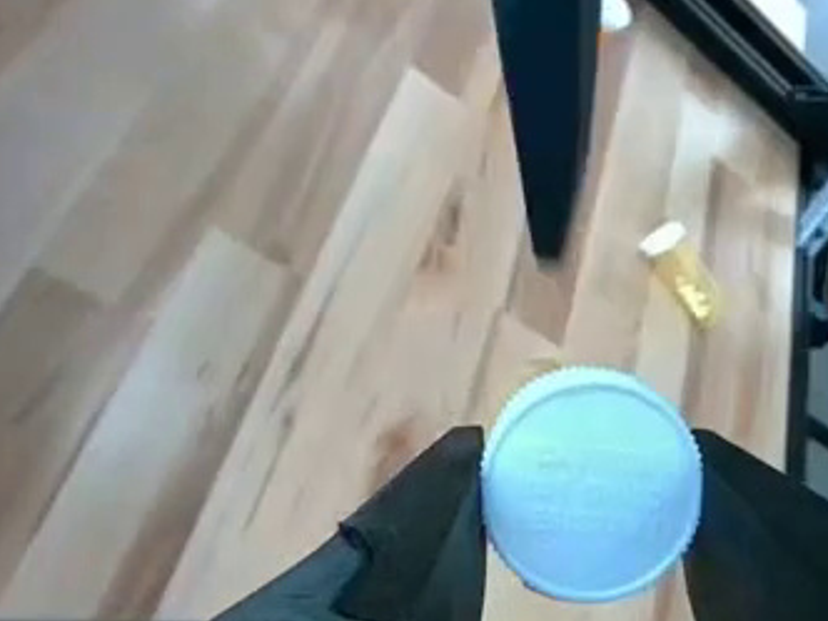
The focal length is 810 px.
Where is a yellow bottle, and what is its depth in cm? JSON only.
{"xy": [692, 285], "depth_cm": 50.1}
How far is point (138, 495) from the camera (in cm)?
27.3
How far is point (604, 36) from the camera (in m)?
0.536
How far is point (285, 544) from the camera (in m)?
0.299
